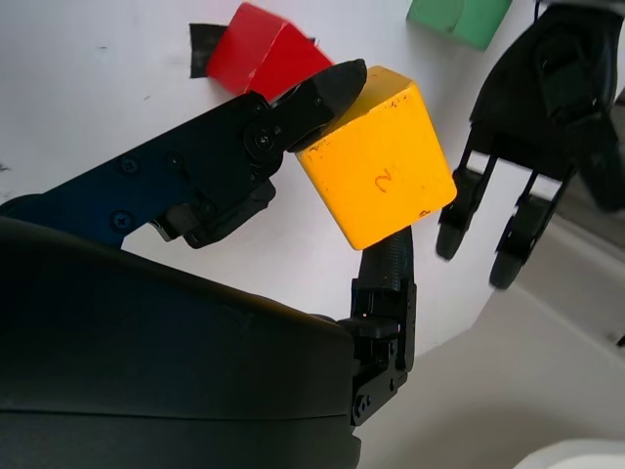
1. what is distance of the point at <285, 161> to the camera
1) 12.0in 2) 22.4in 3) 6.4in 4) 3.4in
1)
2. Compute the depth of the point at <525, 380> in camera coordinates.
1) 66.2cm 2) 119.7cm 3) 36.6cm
2)
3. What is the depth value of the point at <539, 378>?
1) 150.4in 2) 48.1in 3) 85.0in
2)
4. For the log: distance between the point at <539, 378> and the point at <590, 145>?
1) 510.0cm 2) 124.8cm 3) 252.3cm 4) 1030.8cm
2)
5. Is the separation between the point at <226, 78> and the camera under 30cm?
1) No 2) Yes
2)
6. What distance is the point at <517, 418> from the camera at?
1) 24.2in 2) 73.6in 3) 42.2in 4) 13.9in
3)
